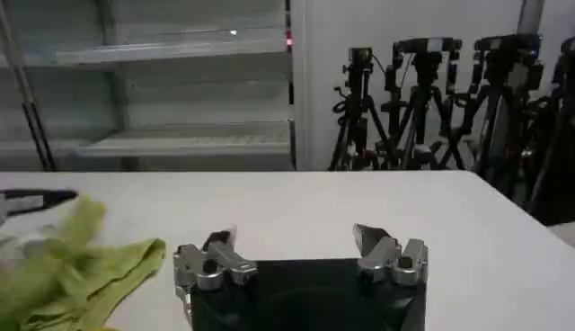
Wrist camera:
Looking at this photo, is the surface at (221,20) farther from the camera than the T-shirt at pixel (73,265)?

yes

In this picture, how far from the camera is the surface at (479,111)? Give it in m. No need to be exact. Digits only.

1.39

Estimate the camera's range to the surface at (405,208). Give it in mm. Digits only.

501

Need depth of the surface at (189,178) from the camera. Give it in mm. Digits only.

676

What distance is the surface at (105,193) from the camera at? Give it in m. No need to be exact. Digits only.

0.61

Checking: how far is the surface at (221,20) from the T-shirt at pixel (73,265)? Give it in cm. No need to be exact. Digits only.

129

